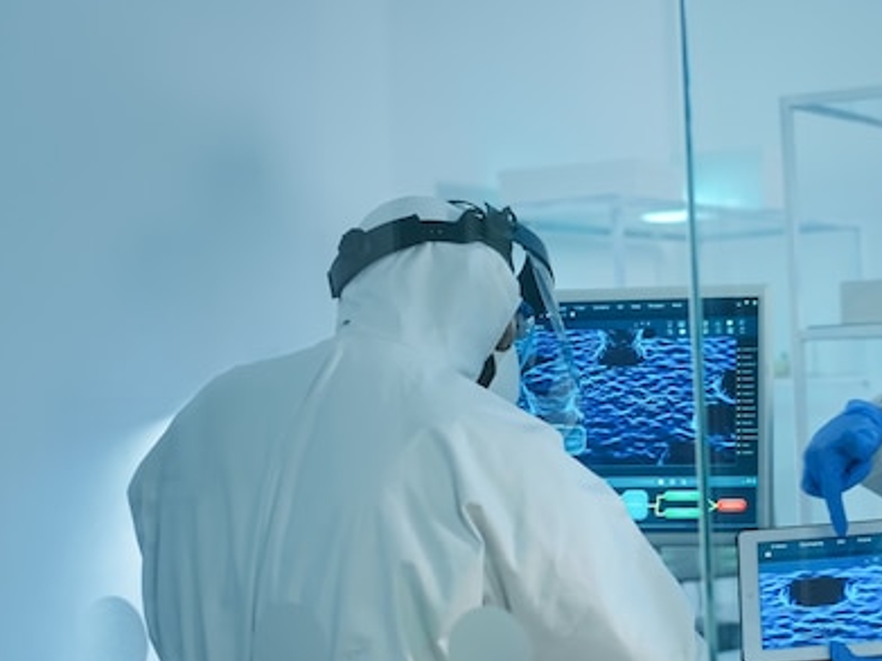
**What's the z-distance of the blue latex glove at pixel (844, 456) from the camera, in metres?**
3.069

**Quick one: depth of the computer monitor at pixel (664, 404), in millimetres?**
3841

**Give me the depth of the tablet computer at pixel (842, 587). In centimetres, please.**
305.7

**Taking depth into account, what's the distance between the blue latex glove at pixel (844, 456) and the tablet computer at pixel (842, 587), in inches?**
5.7

